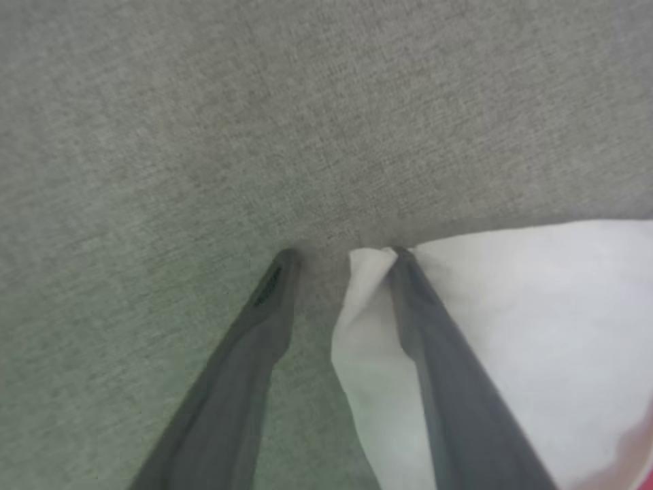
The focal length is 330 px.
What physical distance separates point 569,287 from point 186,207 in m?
0.109

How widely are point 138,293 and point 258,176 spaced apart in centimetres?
4.1

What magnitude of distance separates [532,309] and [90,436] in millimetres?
129

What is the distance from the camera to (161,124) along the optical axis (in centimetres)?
7.9

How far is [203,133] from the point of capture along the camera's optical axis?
0.080 meters

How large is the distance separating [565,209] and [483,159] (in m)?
0.030

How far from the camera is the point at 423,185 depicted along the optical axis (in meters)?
0.084

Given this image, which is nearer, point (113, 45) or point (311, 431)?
point (113, 45)

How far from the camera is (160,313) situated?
8.8 cm

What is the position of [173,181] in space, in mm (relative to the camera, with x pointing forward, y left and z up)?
(81, 36, 15)

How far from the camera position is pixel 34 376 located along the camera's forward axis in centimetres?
9.0

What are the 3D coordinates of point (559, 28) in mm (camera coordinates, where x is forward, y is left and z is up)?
(78, -61, 57)

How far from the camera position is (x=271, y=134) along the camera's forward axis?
0.263 feet

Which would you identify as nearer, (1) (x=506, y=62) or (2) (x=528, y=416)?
(1) (x=506, y=62)

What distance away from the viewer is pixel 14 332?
3.42 inches

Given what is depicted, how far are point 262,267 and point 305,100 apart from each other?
42mm

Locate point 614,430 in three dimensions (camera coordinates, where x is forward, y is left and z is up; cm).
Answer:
(10.3, -9.8, -6.4)

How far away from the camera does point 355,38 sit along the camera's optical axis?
77 millimetres

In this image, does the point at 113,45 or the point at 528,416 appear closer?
the point at 113,45

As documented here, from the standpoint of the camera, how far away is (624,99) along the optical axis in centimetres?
8.3

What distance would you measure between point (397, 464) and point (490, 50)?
0.119 metres
